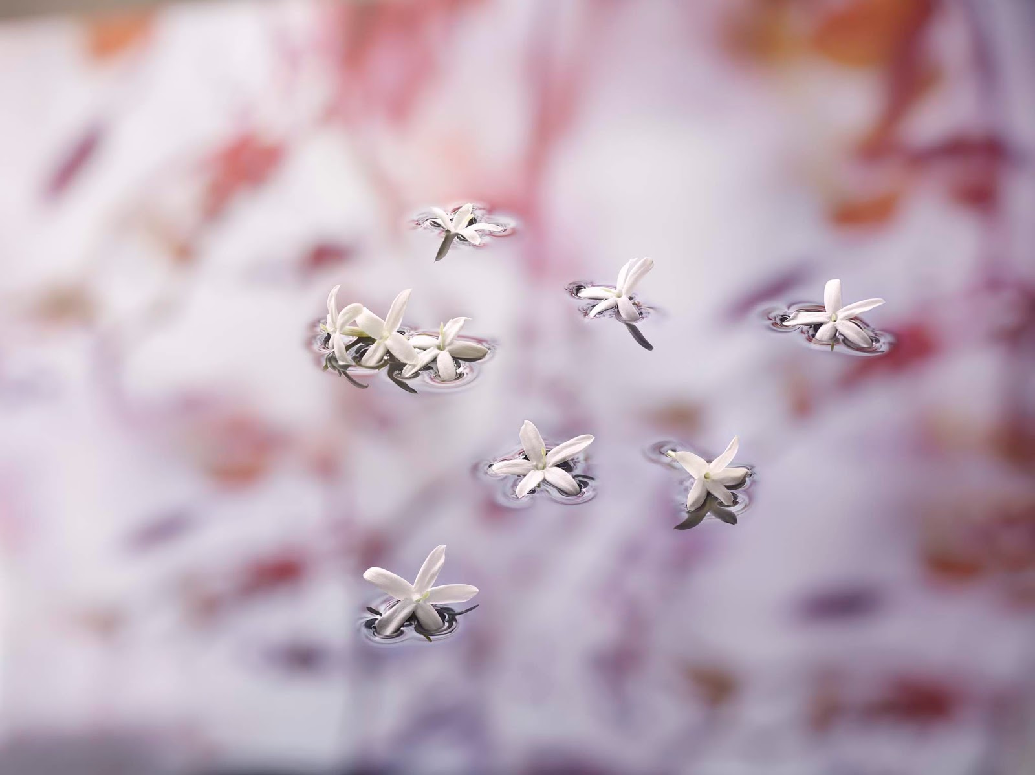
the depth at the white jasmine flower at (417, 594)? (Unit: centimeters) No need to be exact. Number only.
30
